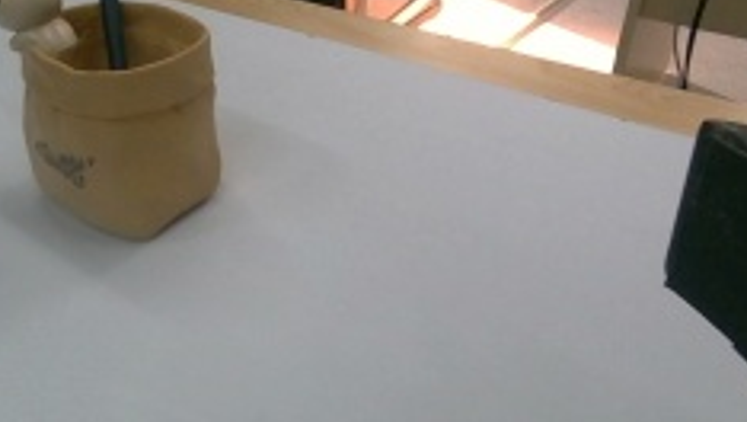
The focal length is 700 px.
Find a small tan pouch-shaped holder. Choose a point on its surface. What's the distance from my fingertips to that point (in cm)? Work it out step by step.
Where the fingertips would meet: at (343, 205), depth ~ 11.2 cm
Small tan pouch-shaped holder: at (119, 126), depth ~ 25.6 cm
Forward = object depth - fingertip depth = 25.6 - 11.2 = 14.4 cm
Right of the fingertips ~ -7.1 cm
Down from the fingertips ~ -2.1 cm
Total distance = sqrt(forward**2 + right**2 + down**2) = sqrt(14.4**2 + (-7.1)**2 + (-2.1)**2) = 16.2 cm
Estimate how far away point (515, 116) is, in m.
0.37
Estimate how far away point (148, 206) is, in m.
0.28
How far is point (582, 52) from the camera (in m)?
2.13
